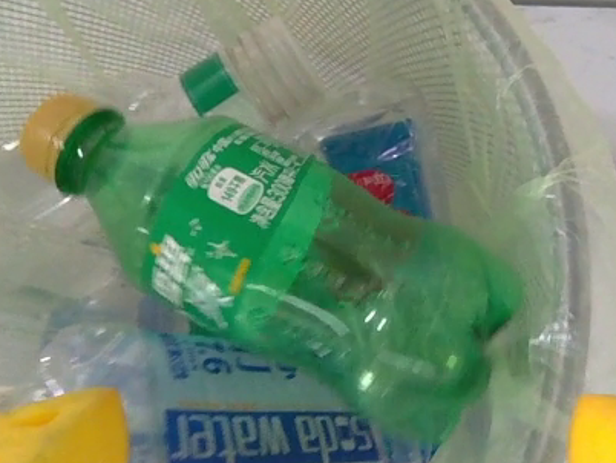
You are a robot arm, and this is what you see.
The up/down move of the end effector in its own frame that lines it up with the blue label at x=210, y=442 is five centimetres down.
Centering the tool tip on the blue label at x=210, y=442 calls for a sideways translation of three centimetres to the left.
Relative to the end effector, the green bottle falls on the left.
